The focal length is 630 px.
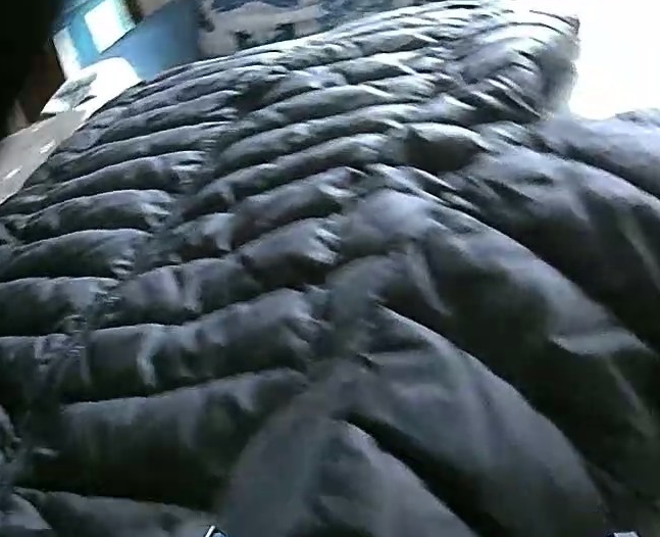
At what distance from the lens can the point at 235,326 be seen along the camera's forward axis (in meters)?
0.24

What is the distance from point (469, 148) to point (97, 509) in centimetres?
21.6

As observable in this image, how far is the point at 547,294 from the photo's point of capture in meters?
0.17

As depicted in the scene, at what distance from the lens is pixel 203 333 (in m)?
0.24

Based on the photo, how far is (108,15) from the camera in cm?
329.9

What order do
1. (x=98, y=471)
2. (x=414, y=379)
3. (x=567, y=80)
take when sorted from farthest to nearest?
(x=567, y=80)
(x=98, y=471)
(x=414, y=379)

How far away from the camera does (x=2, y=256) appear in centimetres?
38.4

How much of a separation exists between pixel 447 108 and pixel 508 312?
174 mm

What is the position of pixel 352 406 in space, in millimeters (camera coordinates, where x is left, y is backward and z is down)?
(-6, -174, 39)

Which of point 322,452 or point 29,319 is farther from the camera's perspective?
point 29,319

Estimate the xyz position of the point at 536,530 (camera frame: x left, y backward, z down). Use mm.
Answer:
(-49, -134, 62)

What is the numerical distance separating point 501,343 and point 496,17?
1.099 feet

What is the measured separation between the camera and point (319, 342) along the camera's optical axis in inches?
8.30

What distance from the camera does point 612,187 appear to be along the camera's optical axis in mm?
187

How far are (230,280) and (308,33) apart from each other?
1.67 metres

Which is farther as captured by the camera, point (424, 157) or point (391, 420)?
point (424, 157)

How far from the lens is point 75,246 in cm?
34.7

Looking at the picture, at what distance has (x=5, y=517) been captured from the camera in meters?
0.21

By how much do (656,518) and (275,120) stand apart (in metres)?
0.32

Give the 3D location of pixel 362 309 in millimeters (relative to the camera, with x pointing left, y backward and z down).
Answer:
(-11, -207, 14)

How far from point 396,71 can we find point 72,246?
226mm

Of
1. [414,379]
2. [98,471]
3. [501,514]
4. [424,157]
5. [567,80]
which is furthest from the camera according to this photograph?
[567,80]
